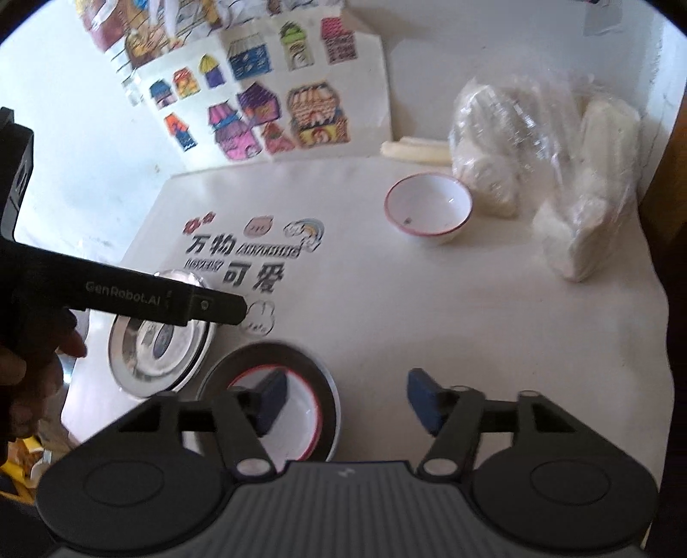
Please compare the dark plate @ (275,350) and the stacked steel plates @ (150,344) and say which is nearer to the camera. the dark plate
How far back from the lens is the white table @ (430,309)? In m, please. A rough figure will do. 0.28 metres
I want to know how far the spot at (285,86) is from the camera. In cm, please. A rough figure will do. 34 centimetres
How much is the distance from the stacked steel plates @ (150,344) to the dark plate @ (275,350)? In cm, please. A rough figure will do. 20 centimetres
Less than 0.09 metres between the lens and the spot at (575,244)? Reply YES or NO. NO
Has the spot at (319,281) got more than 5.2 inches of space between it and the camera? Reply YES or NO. YES
